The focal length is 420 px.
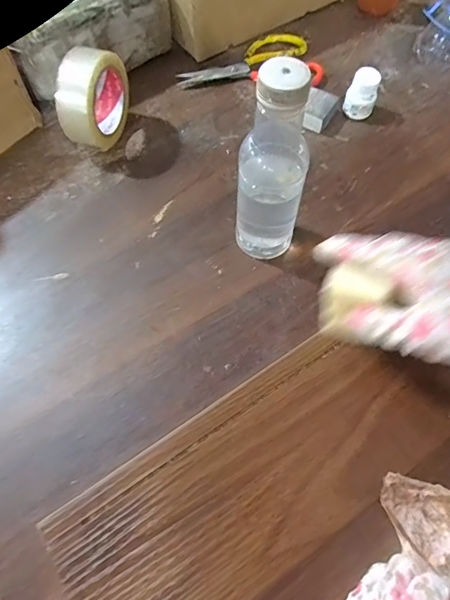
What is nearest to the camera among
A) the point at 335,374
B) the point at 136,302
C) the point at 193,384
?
the point at 335,374

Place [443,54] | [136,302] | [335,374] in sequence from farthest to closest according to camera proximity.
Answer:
[443,54]
[136,302]
[335,374]

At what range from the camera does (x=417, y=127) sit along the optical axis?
0.571 m

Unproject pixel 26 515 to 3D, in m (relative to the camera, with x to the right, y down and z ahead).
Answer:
(-0.171, 0.186, 0.363)

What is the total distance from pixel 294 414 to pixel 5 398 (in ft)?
0.920

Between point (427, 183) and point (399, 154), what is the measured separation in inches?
2.16

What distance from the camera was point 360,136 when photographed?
1.849ft

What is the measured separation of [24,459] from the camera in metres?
0.384

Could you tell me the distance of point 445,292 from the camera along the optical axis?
275 millimetres

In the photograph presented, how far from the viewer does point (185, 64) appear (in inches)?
24.66

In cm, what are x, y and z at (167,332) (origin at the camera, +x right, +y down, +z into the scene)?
(-6.0, 3.4, 43.9)

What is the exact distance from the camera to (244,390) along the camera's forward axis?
0.359 meters

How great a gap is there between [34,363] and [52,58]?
380 mm

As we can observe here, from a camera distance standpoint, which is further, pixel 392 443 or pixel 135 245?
pixel 135 245

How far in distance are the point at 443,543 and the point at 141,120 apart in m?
0.567

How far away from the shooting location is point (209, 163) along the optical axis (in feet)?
1.777

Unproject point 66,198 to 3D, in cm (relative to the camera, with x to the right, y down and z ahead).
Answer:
(-19.5, -12.6, 51.7)

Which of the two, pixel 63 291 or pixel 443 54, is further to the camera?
pixel 443 54

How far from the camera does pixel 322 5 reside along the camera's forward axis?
2.207 ft

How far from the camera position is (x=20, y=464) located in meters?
0.382

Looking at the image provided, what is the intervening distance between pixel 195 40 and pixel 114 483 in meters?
0.577

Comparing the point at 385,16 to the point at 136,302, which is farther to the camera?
the point at 385,16

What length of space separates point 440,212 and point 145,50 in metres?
0.463
